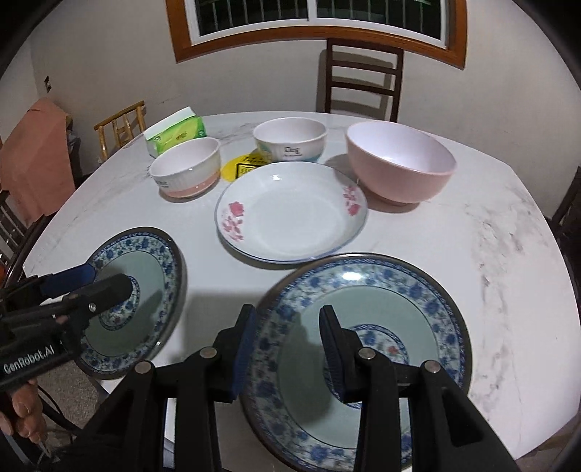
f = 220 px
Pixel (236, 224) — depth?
About 0.255 m.
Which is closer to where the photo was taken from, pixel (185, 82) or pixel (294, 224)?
pixel (294, 224)
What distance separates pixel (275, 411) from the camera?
Around 0.133 m.
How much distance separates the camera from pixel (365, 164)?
Pixel (365, 164) sits about 0.223 m away.
